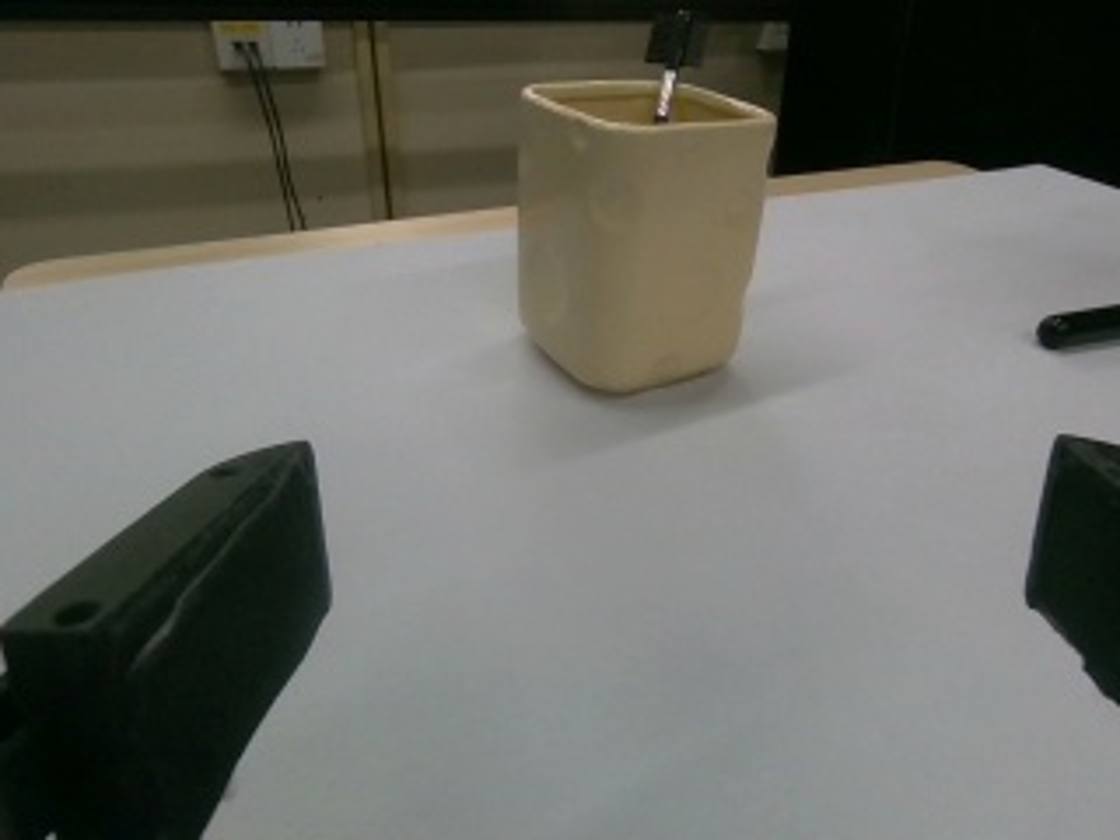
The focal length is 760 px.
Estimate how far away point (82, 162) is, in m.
1.212
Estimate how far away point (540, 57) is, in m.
1.534
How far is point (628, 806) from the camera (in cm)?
17.2
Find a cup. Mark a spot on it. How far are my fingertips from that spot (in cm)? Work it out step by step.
Where the fingertips would meet: at (667, 470), depth ~ 11.4 cm
Cup: at (642, 190), depth ~ 26.3 cm
Ahead = object depth - fingertip depth = 26.3 - 11.4 = 14.9 cm
Right of the fingertips ~ 0.4 cm
Down from the fingertips ~ -8.7 cm
Straight-line distance = sqrt(ahead**2 + right**2 + down**2) = sqrt(14.9**2 + 0.4**2 + (-8.7)**2) = 17.3 cm
